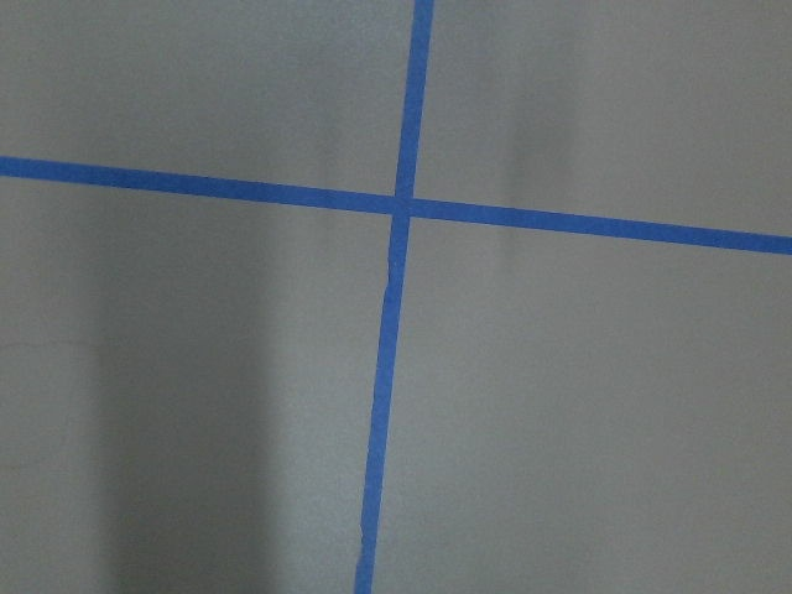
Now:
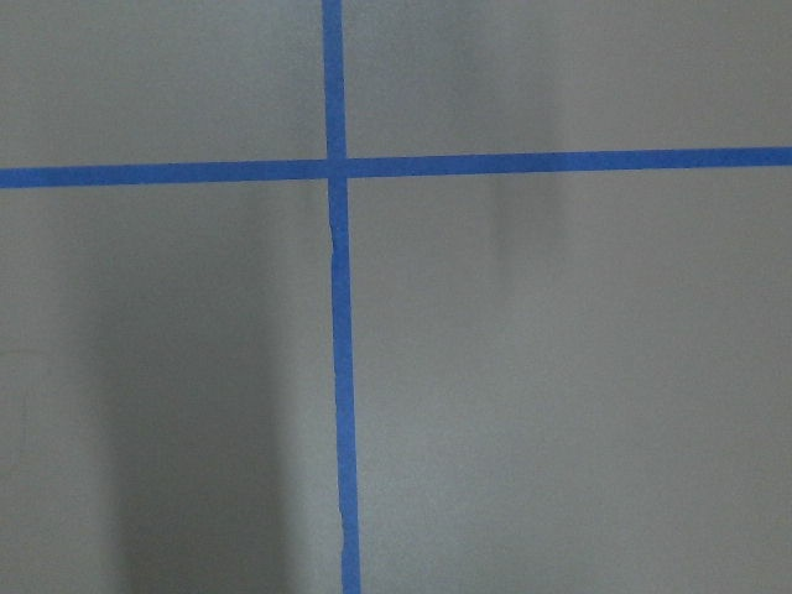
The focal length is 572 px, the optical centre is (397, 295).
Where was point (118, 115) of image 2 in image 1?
[196, 127]
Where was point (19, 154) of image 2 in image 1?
[93, 152]
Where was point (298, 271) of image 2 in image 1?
[352, 299]
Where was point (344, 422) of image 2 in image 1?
[376, 445]
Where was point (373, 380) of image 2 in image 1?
[408, 409]
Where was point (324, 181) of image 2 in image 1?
[388, 216]
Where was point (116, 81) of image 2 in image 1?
[198, 93]
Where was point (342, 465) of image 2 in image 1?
[369, 485]
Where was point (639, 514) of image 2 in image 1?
[634, 558]
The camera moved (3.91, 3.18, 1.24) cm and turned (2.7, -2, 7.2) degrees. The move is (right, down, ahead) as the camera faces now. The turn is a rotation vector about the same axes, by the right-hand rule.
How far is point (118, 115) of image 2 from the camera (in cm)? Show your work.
Match in image 1: (196, 127)
Lens distortion: small
With the camera's turn undone = (196, 127) rotated by (-2.7, 2, -7.2) degrees = (203, 182)
Parallax in x = 203 - 118 = 85 px
Pixels from centre = 203 - 397 = -194 px
Depth = (focal length · move right - pixels from centre · move ahead) / parallax = (572 · 3.91 - (-194) · 1.24) / 85 = (2236.52 - (-240.56)) / 85 = 2477.08 / 85 = 29.1 cm
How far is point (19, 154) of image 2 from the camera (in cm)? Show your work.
Match in image 1: (93, 152)
Lens distortion: small
With the camera's turn undone = (93, 152) rotated by (-2.7, 2, -7.2) degrees = (107, 219)
Parallax in x = 107 - 19 = 88 px
Pixels from centre = 107 - 397 = -290 px
Depth = (focal length · move right - pixels from centre · move ahead) / parallax = (572 · 3.91 - (-290) · 1.24) / 88 = (2236.52 - (-359.6)) / 88 = 2596.12 / 88 = 29.5 cm
